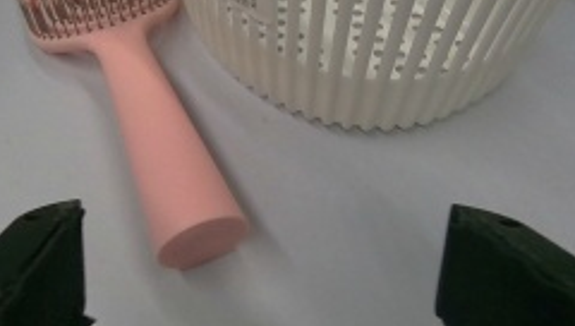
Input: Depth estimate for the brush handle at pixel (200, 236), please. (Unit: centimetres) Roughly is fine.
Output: 16 cm.
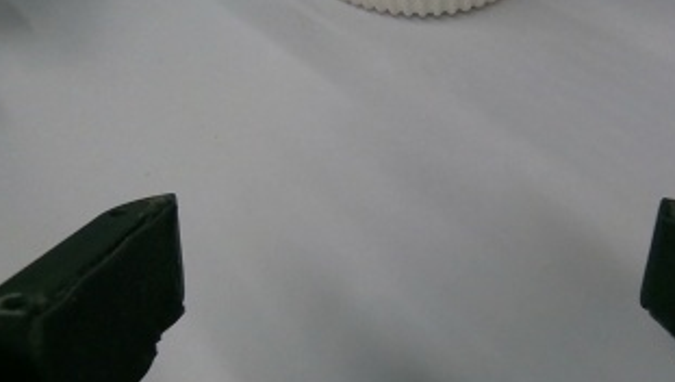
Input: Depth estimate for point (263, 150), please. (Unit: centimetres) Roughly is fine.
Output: 20 cm.
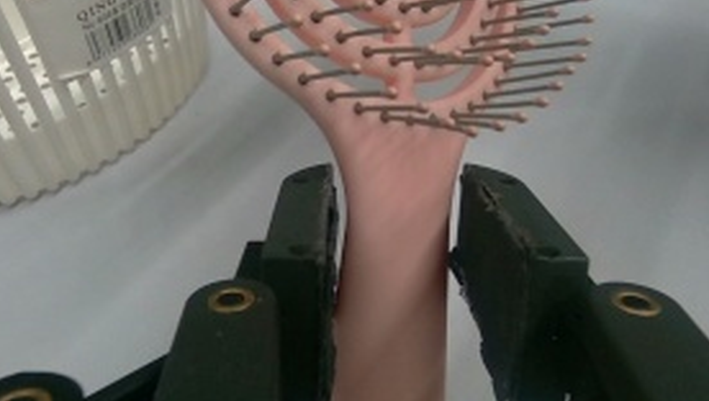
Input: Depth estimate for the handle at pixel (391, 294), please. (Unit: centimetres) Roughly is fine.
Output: 9 cm.
